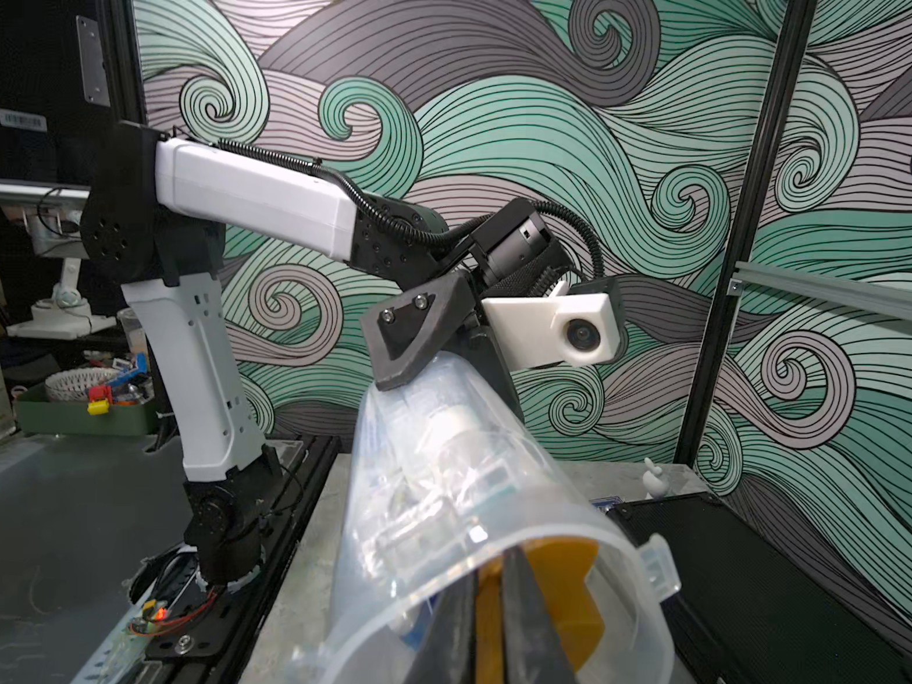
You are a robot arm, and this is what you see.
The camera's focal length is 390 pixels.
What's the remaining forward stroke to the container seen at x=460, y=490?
roughly 9 mm
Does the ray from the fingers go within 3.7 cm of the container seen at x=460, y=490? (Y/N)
Y
